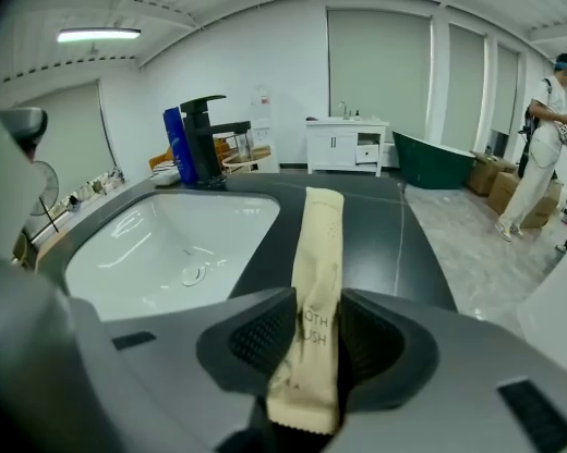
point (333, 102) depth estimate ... 7 feet
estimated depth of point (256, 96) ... 6 feet
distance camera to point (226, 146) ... 9 feet
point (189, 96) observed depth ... 8 feet
